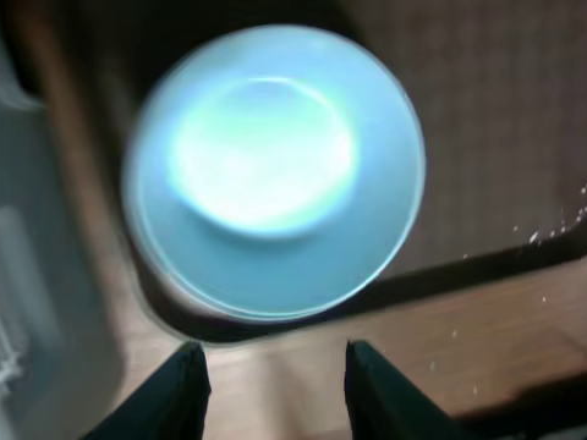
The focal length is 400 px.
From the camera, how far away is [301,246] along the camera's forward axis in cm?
21.3

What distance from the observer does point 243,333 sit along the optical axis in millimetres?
229

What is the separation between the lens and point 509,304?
0.269 metres

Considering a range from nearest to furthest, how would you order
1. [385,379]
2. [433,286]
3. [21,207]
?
[385,379], [21,207], [433,286]

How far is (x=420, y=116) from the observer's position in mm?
215

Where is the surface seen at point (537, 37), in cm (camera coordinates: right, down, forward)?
(12.9, -9.7, 21.7)

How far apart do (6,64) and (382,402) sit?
0.595ft

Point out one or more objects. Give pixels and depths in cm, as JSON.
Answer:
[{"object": "bowl", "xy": [274, 171], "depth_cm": 20.6}]

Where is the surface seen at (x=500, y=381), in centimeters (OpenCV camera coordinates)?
(14.7, 11.5, 28.8)

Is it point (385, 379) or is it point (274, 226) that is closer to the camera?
point (385, 379)

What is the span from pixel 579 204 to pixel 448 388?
0.481 ft

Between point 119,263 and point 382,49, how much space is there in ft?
0.563

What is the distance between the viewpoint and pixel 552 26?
8.53 inches

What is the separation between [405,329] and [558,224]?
0.382 ft

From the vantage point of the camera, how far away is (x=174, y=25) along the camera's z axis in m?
0.176

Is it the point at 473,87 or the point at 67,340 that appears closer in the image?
the point at 67,340

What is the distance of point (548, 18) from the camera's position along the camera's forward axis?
0.705 feet

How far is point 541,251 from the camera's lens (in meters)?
0.260
